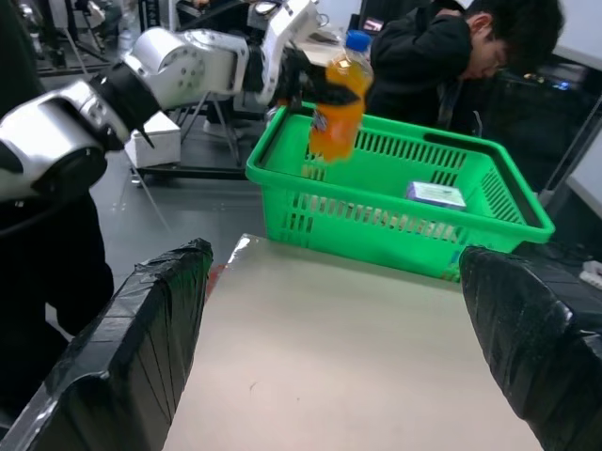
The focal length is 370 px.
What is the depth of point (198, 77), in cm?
36.9
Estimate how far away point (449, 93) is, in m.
1.055
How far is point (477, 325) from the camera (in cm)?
9.2
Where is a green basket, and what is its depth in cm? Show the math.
Pixel: (395, 201)
Edges: (247, 164), (554, 227)
Span in the image = √((554 − 247)² + (227 − 164)²) = 313 px
Actual span ≈ 41.4 cm
Depth = focal length × actual span ÷ span in the image = 370 × 41.4 ÷ 313 = 48.9 cm
